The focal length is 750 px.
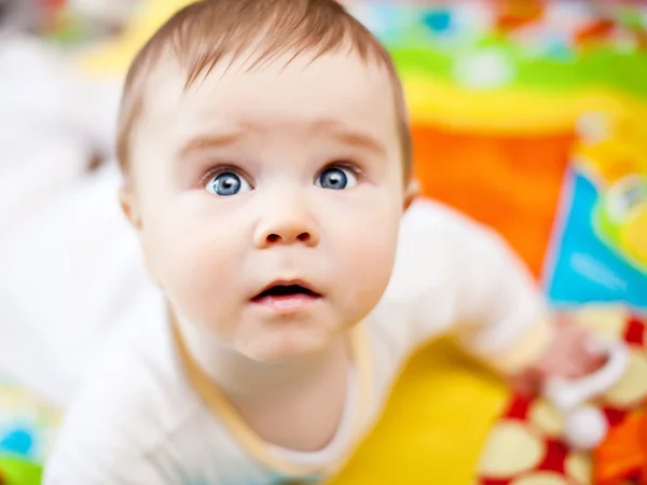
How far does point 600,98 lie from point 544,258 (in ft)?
1.04

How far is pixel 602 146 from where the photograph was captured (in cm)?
101

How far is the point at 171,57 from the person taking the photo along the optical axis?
437mm

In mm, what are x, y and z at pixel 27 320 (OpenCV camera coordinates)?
(-325, 86, 828)

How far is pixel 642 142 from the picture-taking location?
1.02 m

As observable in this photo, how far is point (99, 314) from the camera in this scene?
78 centimetres

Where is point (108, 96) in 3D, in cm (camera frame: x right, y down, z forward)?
(-30, -20, 105)

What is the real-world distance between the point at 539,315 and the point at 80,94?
2.31 feet

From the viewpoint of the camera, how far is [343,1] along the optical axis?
1.32 m

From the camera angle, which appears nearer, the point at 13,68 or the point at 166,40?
the point at 166,40

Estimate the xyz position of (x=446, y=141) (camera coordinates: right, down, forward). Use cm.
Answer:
(17, -14, 105)

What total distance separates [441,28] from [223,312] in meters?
0.99

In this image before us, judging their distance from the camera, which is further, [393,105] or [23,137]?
[23,137]

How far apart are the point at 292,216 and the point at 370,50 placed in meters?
0.12

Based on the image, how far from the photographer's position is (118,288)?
78 cm

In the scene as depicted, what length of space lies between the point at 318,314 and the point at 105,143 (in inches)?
28.8

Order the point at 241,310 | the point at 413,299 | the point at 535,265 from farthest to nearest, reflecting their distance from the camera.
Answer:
the point at 535,265 > the point at 413,299 > the point at 241,310

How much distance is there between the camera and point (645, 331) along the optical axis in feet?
2.55

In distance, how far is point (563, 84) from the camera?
1138 millimetres

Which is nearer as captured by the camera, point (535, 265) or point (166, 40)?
point (166, 40)

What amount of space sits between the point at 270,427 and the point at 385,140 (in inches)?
9.8

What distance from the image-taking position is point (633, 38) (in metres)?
1.18

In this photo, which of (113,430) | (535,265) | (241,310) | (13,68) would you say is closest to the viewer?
(241,310)
